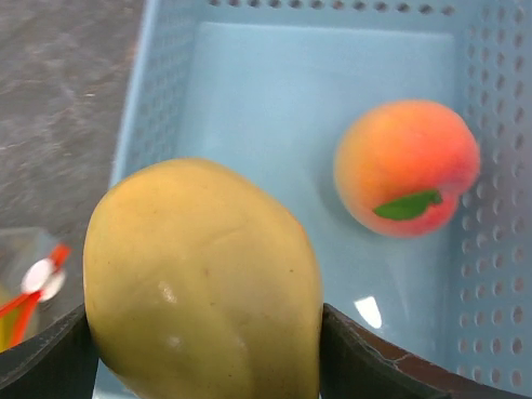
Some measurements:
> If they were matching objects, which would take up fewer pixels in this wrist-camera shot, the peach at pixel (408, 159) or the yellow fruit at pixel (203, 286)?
the peach
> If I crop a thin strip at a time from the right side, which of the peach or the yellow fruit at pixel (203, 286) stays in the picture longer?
the yellow fruit
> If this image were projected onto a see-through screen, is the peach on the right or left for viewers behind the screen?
left
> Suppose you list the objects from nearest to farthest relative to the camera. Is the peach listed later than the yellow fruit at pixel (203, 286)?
yes
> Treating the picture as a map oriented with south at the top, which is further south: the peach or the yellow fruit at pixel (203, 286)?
the peach
